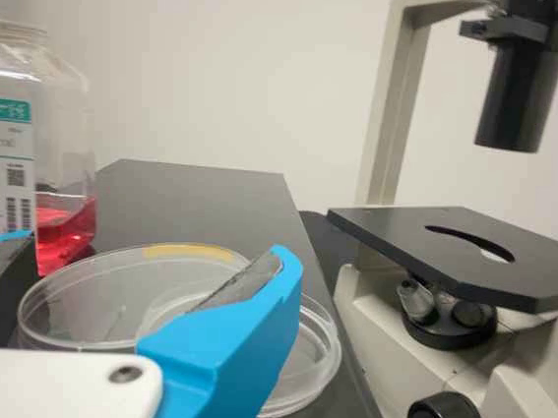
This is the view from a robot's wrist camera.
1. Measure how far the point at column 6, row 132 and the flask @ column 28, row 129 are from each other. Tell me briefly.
About 0.5 inches, straight-line.
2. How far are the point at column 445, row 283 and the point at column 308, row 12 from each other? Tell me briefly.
39.0 inches or so.
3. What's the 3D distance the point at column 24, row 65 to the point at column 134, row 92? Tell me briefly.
Looks like 37.0 inches.
